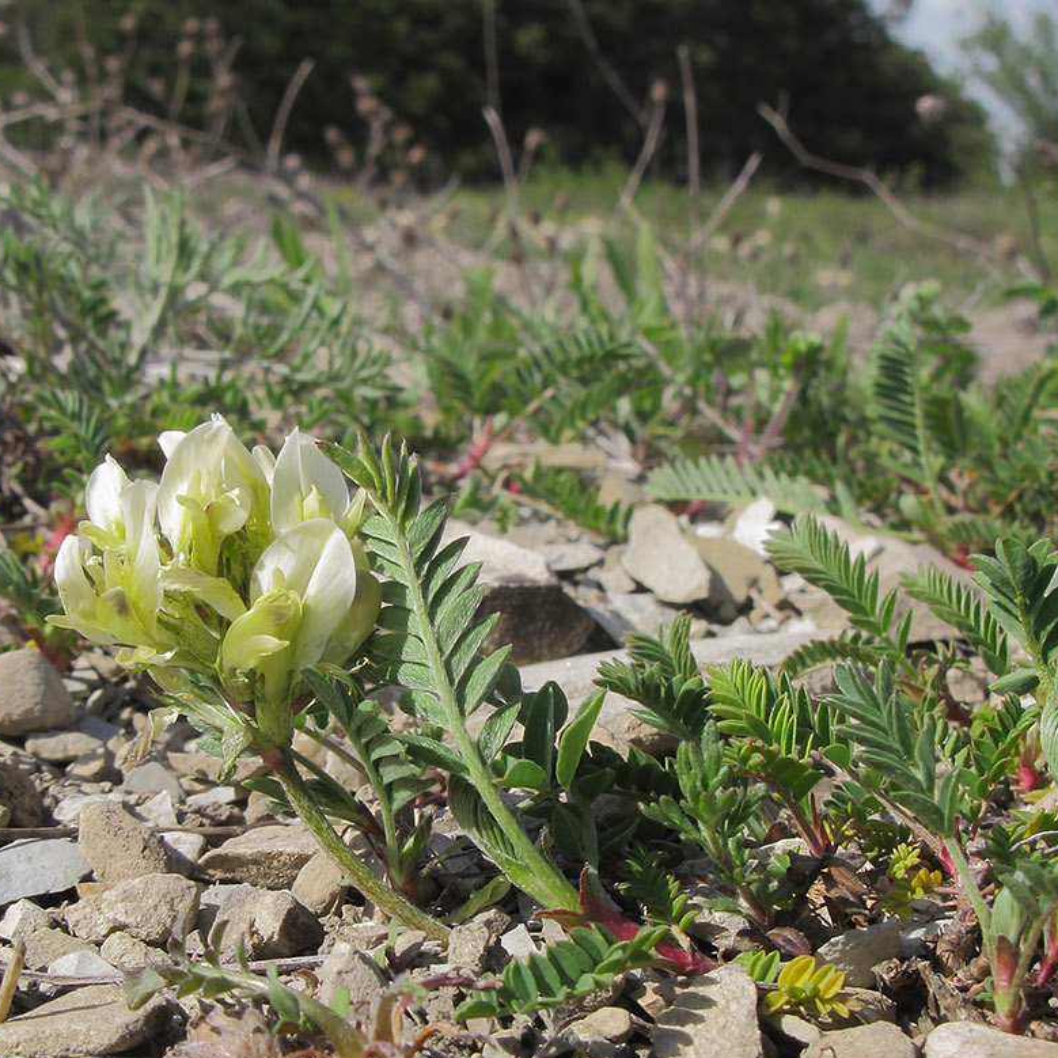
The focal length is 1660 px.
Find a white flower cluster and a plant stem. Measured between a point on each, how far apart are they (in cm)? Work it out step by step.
White flower cluster: pixel (223, 565), depth ≈ 26.7 cm
Plant stem: pixel (351, 857), depth ≈ 27.8 cm
Difference in the image plane ≈ 5.3 cm
Depth difference = 27.8 − 26.7 = 1.1 cm
Straight-line distance = √(difference in the image plane² + depth difference²) = √(5.3² + 1.1²) = 5.4 cm
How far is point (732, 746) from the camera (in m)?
0.287
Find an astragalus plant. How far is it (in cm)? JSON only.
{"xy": [303, 641], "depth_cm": 26.1}
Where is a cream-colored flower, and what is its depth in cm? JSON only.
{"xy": [208, 493], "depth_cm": 26.6}
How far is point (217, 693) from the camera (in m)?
0.271
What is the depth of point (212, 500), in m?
0.264
